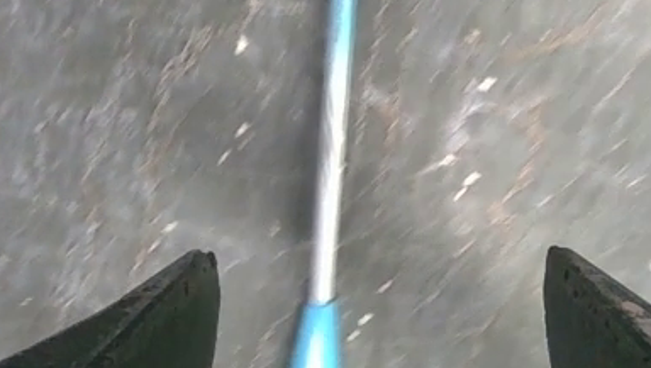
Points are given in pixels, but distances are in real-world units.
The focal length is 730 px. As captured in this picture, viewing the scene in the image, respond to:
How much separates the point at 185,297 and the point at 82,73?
0.416 feet

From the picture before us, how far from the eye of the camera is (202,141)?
0.235m

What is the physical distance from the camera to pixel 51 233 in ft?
0.801

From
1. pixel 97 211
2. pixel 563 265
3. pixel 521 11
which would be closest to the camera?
pixel 563 265

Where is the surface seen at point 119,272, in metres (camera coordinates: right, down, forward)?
(-0.067, 0.029, 0.248)

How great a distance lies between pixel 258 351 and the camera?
0.258 metres

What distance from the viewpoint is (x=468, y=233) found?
244 millimetres

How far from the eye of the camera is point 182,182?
23.9cm

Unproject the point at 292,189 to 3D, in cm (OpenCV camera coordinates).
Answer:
(-1.0, 0.2, 23.9)

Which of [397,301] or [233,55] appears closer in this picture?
[233,55]

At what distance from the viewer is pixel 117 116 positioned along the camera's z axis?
0.232 meters

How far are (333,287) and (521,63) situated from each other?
0.317 ft

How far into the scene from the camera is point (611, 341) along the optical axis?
99 millimetres

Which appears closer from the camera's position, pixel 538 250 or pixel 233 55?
pixel 233 55

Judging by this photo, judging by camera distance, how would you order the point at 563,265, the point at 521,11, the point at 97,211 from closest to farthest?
the point at 563,265 < the point at 521,11 < the point at 97,211

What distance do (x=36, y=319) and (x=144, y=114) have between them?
0.266ft

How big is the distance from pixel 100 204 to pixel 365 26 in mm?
101

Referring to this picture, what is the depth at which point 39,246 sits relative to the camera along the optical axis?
0.246 metres

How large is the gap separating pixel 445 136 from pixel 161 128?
8.9 centimetres

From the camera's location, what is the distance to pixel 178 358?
0.393 feet

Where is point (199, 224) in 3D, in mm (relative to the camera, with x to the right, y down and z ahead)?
(-40, 13, 243)

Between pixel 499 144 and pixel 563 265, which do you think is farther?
pixel 499 144
